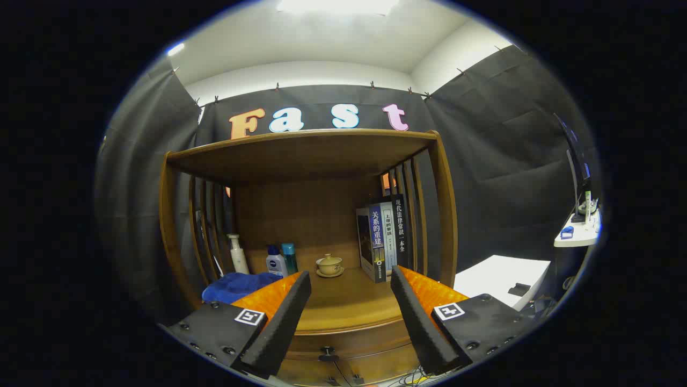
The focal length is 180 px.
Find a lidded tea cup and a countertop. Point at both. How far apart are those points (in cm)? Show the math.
Lidded tea cup: pixel (329, 264), depth ≈ 46.3 cm
Countertop: pixel (349, 309), depth ≈ 29.5 cm
Offset in the image plane ≈ 7.4 cm
Depth offset = 46.3 - 29.5 = 16.8 cm
Straight-line distance = √(offset in the image plane² + depth offset²) = √(7.4² + 16.8²) = 18.4 cm
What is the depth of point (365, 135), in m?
0.256
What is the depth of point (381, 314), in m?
0.260
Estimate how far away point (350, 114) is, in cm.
104.9
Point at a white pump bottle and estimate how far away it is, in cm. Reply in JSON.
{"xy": [237, 253], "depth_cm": 41.7}
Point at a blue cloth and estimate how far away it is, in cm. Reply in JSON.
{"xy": [236, 285], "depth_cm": 29.5}
